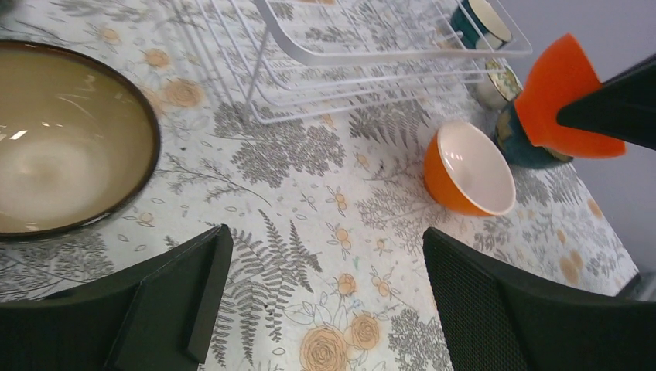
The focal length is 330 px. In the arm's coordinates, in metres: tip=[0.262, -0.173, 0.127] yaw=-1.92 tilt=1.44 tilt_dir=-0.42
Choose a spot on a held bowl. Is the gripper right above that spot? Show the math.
Held bowl: pixel (561, 97)
Spot straight below the gripper: (246, 289)
Offset right in the image ≈ 0.184 m
Offset up in the image ≈ 0.136 m
Image right, in the arm's axes = (cos(yaw), sin(yaw)) = (cos(-1.92), sin(-1.92)) = (-0.342, -0.940)
Image up, in the arm's axes = (-sin(yaw), cos(yaw)) = (0.940, -0.342)
Move = offset right · image right + offset up · image up = 0.184 · (-0.342, -0.940) + 0.136 · (0.940, -0.342) = (0.065, -0.219) m
Goal = tip + move = (0.262, -0.173) + (0.065, -0.219) = (0.327, -0.392) m
Length of the move = √(0.065² + (-0.219)²) = 0.228 m
Lined up (within 0.02 m)? 0.228 ≥ 0.02, so no
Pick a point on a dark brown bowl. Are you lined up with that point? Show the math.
Dark brown bowl: pixel (62, 147)
Spot straight below the gripper: (246, 289)
Offset right in the image ≈ -0.132 m
Offset up in the image ≈ 0.067 m
Image right, in the arm's axes = (cos(yaw), sin(yaw)) = (cos(-1.92), sin(-1.92)) = (-0.342, -0.940)
Image up, in the arm's axes = (-sin(yaw), cos(yaw)) = (0.940, -0.342)
Move = offset right · image right + offset up · image up = -0.132 · (-0.342, -0.940) + 0.067 · (0.940, -0.342) = (0.108, 0.101) m
Goal = tip + move = (0.262, -0.173) + (0.108, 0.101) = (0.370, -0.072) m
Length of the move = √(0.108² + 0.101²) = 0.148 m
Lined up (within 0.02 m)? 0.148 ≥ 0.02, so no
